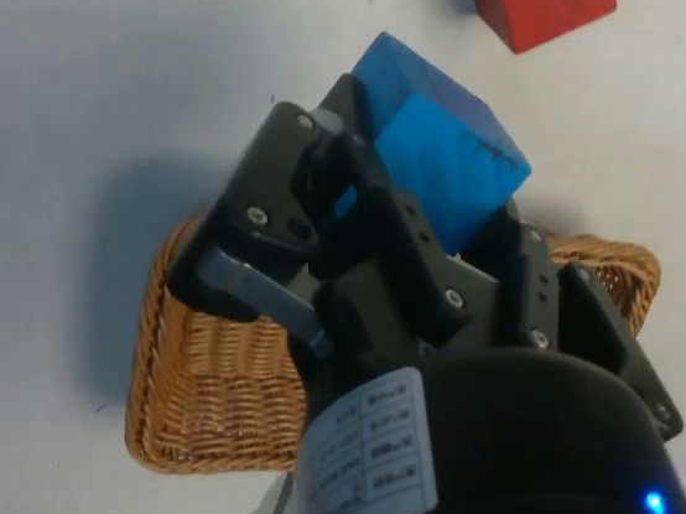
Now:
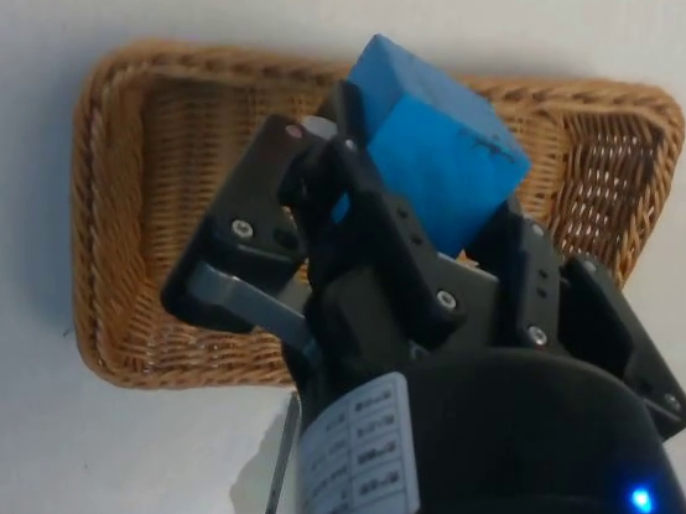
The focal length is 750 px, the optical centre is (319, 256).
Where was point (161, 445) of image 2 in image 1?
[171, 501]
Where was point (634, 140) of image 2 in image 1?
[617, 278]
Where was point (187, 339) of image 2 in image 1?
[215, 428]
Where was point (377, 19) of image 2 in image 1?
hidden
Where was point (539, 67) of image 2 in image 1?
[539, 209]
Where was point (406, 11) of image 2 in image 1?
hidden
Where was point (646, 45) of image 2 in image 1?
[632, 194]
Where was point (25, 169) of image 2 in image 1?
[85, 278]
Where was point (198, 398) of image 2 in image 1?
hidden
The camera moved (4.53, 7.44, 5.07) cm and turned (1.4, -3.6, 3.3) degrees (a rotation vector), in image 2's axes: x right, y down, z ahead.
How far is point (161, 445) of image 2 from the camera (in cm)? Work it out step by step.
Match in image 1: (171, 501)
Lens distortion: small
Without the rotation = (171, 501) rotated by (-1.4, 3.6, -3.3) degrees = (233, 526)
Disparity in y = 526 - 445 = 81 px
Pixels from centre = 526 - 256 = 270 px
Depth = (focal length × move down - pixels from centre × move ahead) / disparity = (750 × 7.44 - 270 × 5.07) / 81 = (5580 - 1368.9) / 81 = 4211.1 / 81 = 52.0 cm
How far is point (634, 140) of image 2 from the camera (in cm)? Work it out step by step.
Match in image 1: (617, 278)
Lens distortion: small
Without the rotation = (617, 278) rotated by (-1.4, 3.6, -3.3) degrees = (675, 278)
Disparity in y = 278 - 140 = 138 px
Pixels from centre = 278 - 256 = 22 px
Depth = (focal length × move down - pixels from centre × move ahead) / disparity = (750 × 7.44 - 22 × 5.07) / 138 = (5580 - 111.54) / 138 = 5468.46 / 138 = 39.6 cm
